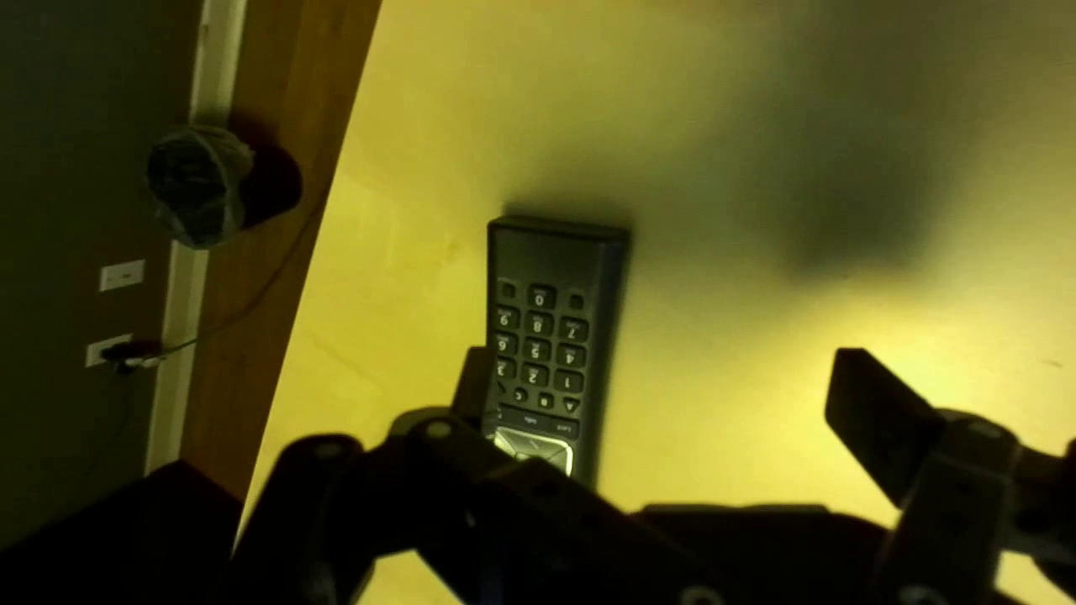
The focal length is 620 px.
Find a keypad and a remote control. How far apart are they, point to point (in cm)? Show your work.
Keypad: at (540, 337), depth: about 22.9 cm
Remote control: at (555, 259), depth: about 21.8 cm
Offset in the image plane: about 2.9 cm
Depth offset = 22.9 - 21.8 = 1.1 cm
Straight-line distance = sqrt(offset in the image plane^2 + depth offset^2) = sqrt(2.9^2 + 1.1^2) = 3.1 cm
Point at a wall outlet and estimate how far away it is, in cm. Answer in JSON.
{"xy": [121, 274], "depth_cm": 164.1}
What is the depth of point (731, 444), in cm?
23.5
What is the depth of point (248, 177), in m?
1.491
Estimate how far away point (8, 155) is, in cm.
129.0
